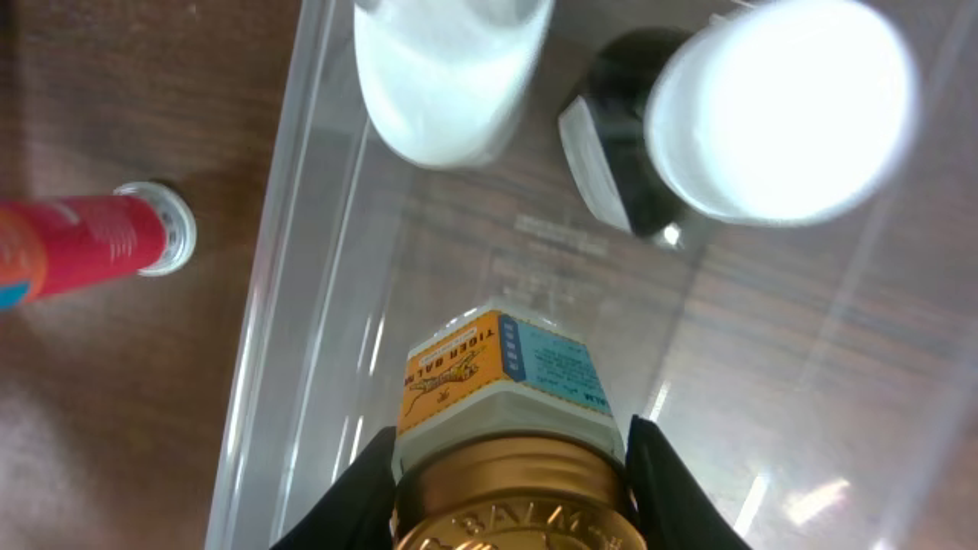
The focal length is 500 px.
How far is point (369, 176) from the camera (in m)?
0.18
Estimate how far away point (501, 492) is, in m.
0.07
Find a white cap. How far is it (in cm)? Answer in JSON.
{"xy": [783, 106], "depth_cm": 6.4}
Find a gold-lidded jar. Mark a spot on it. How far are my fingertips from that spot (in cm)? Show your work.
Where the fingertips would meet: at (483, 455), depth: about 9.5 cm
Gold-lidded jar: at (517, 491), depth: about 6.7 cm
Forward = object depth - fingertip depth = 6.7 - 9.5 = -2.8 cm
Right of the fingertips: about 0.5 cm
Down from the fingertips: about -0.6 cm
Straight-line distance = sqrt(forward^2 + right^2 + down^2) = sqrt((-2.8)^2 + 0.5^2 + (-0.6)^2) = 2.9 cm
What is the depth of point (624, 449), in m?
0.09
